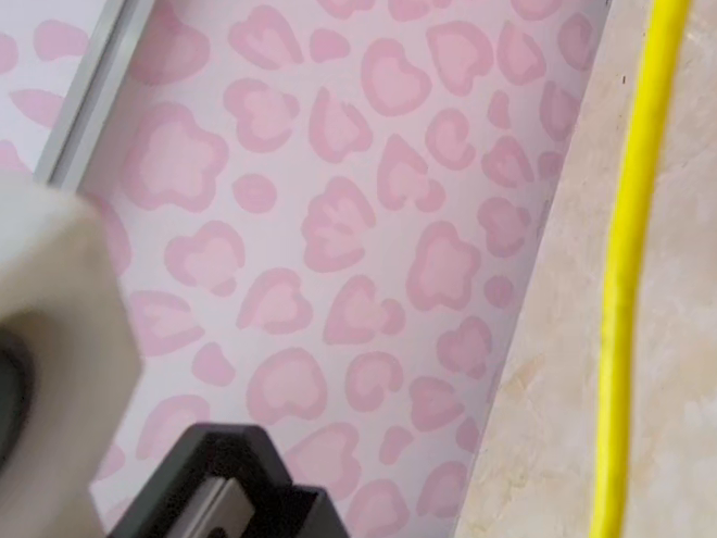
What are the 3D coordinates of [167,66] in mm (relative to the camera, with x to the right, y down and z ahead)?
(-150, -162, 699)

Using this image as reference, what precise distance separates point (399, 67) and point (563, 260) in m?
0.25

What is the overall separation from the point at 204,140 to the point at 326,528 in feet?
1.92

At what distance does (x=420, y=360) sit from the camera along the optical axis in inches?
30.28

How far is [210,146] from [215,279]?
0.364ft

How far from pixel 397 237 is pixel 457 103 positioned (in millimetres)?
148

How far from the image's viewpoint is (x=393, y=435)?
2.505ft

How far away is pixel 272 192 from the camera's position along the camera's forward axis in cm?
72.6

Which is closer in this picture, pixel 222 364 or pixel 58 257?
pixel 58 257

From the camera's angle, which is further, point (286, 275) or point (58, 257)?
point (286, 275)

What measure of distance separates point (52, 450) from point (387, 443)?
703mm

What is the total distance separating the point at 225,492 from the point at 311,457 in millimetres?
616

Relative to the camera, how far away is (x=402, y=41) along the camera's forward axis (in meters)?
0.75

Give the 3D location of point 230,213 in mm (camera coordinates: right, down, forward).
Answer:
(-103, -47, 718)

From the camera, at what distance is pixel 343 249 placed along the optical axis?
2.444 ft

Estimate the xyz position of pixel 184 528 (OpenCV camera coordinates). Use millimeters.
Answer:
(-27, 41, 138)

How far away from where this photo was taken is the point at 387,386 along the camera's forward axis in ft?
2.50

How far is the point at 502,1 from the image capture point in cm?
77.9

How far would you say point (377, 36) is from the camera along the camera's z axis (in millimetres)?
746

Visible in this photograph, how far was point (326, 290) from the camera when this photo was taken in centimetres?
74.3
